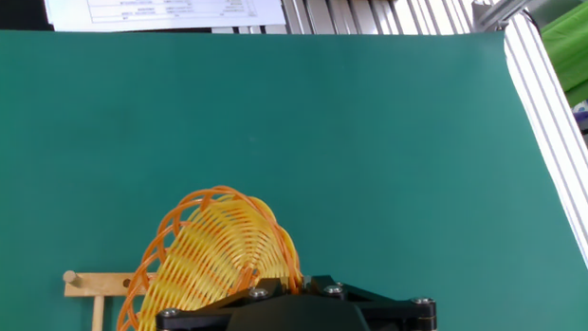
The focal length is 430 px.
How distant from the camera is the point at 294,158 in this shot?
1.861ft

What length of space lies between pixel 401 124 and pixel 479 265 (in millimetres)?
235

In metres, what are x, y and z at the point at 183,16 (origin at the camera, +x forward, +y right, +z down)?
(0.576, -0.146, -0.197)

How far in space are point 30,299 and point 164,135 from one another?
21.7 centimetres

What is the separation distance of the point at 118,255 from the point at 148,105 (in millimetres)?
179

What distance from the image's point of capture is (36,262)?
1.401 feet

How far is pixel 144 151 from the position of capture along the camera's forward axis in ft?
1.643

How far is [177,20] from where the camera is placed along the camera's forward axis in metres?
0.571

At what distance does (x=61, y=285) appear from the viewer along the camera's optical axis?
1.406 ft

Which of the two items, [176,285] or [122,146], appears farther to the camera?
[122,146]

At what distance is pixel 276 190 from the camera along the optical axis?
0.544m

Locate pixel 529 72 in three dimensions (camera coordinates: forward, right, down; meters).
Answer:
(0.814, 0.448, -0.176)

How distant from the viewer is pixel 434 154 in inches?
25.86

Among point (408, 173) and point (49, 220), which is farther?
point (408, 173)

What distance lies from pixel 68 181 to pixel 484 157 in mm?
593

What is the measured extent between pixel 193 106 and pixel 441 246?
0.390 m

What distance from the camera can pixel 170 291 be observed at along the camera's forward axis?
244mm

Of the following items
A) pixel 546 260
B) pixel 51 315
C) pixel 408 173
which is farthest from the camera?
pixel 546 260

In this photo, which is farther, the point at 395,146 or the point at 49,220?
the point at 395,146

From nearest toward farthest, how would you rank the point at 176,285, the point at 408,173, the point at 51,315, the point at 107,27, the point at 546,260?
the point at 176,285, the point at 51,315, the point at 107,27, the point at 408,173, the point at 546,260

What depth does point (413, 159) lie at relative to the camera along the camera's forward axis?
638mm

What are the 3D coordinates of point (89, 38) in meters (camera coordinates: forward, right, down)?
(0.521, -0.244, -0.152)

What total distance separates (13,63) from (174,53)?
17.6 cm
